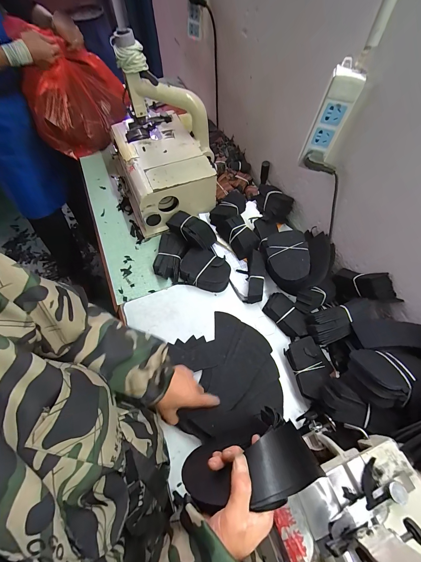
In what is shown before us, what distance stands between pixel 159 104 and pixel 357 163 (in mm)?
551

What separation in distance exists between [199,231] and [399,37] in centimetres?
47.0

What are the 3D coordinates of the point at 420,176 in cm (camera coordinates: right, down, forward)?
(38.8, -19.2, 44.5)

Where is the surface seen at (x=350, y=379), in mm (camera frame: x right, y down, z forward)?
(253, 178, 436)

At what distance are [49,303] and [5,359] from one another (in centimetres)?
11.0

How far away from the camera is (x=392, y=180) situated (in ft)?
1.53

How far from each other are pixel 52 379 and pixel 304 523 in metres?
0.36

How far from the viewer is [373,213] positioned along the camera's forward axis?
20.16 inches

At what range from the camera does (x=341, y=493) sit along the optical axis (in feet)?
1.09

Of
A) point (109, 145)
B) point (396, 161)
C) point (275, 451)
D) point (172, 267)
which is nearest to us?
point (275, 451)

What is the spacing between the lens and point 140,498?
32.6cm

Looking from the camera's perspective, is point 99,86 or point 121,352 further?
point 99,86

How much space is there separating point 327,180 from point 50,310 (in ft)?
2.06

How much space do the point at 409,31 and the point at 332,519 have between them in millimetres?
668

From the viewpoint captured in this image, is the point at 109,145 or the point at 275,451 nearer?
the point at 275,451

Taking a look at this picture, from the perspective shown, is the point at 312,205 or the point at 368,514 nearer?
the point at 368,514

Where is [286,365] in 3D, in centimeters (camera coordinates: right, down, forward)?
(17.4, 19.1, 54.9)

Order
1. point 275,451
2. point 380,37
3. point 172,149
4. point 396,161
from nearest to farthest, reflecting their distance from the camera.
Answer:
point 275,451, point 380,37, point 396,161, point 172,149

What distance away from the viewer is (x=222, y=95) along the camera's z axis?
0.81 m

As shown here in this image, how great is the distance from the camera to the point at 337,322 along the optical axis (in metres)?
0.51

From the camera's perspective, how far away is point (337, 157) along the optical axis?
482 mm

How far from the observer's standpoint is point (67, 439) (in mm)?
222

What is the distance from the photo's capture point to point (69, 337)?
12.45 inches
